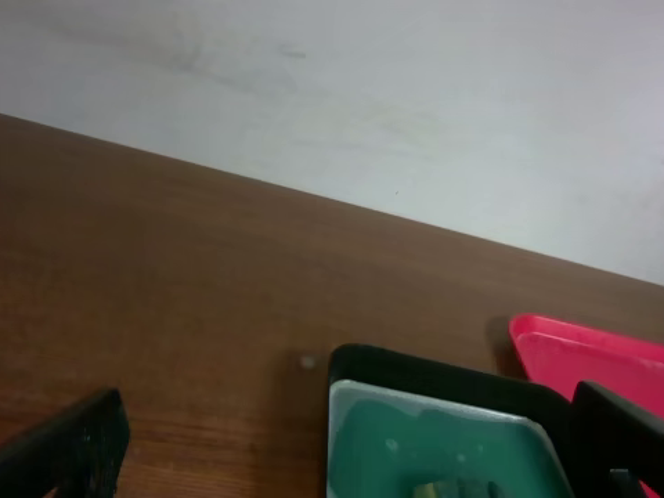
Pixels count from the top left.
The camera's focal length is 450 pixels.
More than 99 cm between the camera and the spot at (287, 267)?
no
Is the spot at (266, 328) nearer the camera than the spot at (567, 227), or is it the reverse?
spot at (266, 328)
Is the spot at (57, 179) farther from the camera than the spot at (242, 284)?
yes
